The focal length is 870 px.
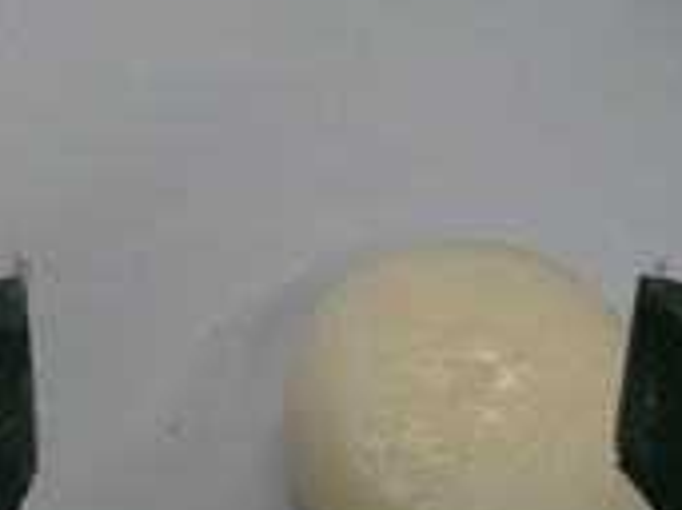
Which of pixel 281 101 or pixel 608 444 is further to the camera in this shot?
pixel 281 101

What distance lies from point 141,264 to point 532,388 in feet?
0.311

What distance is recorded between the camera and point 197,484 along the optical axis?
0.168 metres

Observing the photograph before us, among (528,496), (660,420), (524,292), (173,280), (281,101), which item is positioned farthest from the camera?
(281,101)

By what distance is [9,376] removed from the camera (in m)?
0.088

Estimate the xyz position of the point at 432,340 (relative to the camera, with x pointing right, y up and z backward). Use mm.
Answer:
(15, -15, -153)

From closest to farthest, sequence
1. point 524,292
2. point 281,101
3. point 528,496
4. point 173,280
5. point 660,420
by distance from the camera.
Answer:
point 660,420 → point 528,496 → point 524,292 → point 173,280 → point 281,101

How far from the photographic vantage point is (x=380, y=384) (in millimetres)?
148

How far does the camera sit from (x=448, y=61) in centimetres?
25.6

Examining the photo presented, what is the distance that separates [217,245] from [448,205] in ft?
0.194

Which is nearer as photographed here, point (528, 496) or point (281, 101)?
point (528, 496)

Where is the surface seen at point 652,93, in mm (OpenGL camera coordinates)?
(86, 45, -257)

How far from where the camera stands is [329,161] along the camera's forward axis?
0.226 m

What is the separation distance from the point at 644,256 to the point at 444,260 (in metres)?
0.076

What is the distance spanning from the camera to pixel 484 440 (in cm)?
14.4

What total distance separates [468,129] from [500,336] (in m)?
0.097

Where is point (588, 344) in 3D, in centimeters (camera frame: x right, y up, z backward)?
(4.3, -1.6, -15.7)

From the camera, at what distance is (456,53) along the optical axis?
0.258m

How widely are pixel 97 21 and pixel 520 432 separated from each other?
0.175 meters

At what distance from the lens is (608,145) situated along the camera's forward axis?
0.793ft

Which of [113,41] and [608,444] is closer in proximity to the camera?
[608,444]

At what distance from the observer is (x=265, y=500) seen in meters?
0.168
